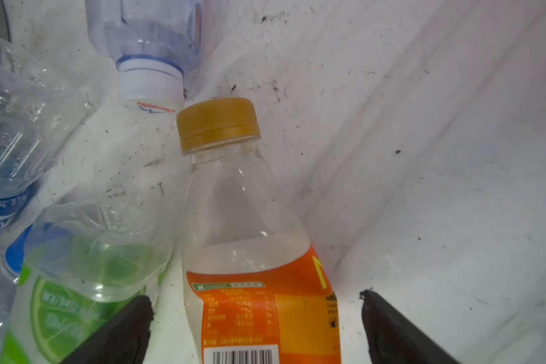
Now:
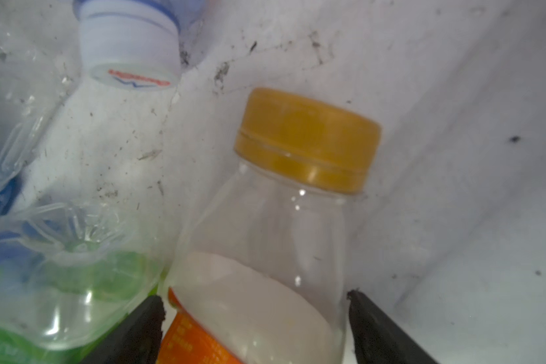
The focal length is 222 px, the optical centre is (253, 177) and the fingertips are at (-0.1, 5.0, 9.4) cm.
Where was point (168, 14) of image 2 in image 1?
[177, 68]
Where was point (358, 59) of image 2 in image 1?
[302, 99]
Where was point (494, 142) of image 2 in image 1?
[387, 153]
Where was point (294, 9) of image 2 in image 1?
[261, 65]
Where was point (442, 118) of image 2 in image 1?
[355, 138]
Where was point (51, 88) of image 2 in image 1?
[76, 110]
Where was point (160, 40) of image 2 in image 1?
[171, 83]
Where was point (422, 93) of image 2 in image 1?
[342, 122]
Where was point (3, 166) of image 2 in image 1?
[32, 170]
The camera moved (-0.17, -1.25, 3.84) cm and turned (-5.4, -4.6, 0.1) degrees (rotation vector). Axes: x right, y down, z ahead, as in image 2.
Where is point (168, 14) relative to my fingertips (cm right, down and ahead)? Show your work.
Same point in image 1: (177, 68)
Lens distortion: small
Corrected for the turn = (177, 68) rotated by (5.4, 4.6, -0.1) degrees = (193, 44)
Shift in y = 44 - 14 = 30 px
Pixels from centre = 44 - 177 = -133 px
Depth = (focal length × move down - pixels from centre × move ahead) / shift = (222 × (-1.25) - (-133) × 3.84) / 30 = (-277.5 - (-510.72)) / 30 = 233.22 / 30 = 7.8 cm
Right of the camera ≈ -3.0 cm
Down from the camera ≈ -5.3 cm
Offset = (right, down, depth) - fingertips = (-3.0, -5.3, 7.8) - (-0.1, 5.0, 9.4) = (-2.9, -10.3, -1.6) cm
Between the fingers? no
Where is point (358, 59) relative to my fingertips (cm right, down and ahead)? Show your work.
Same point in image 1: (302, 99)
Lens distortion: small
Corrected for the turn = (302, 99) rotated by (5.4, 4.6, -0.1) degrees = (323, 72)
Shift in x = 323 - 358 = -35 px
Pixels from centre = 323 - 253 = 70 px
Depth = (focal length × move right - pixels from centre × move ahead) / shift = (222 × (-0.17) - 70 × 3.84) / (-35) = (-37.74 - 268.8) / (-35) = -306.54 / (-35) = 8.8 cm
Right of the camera ≈ 4.1 cm
Down from the camera ≈ -4.4 cm
Offset = (right, down, depth) - fingertips = (4.1, -4.4, 8.8) - (-0.1, 5.0, 9.4) = (4.2, -9.4, -0.6) cm
Between the fingers? no
